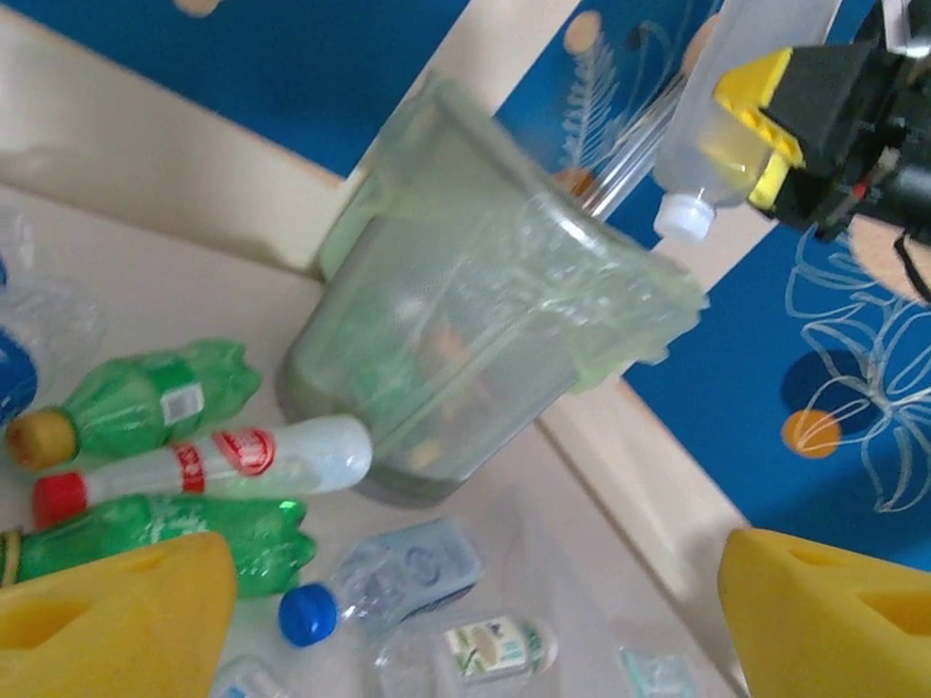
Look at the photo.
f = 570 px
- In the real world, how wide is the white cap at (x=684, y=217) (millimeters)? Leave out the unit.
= 32
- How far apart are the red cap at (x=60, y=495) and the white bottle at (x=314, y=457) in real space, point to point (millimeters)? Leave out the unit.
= 147
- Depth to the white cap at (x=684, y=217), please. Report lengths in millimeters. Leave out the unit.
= 344
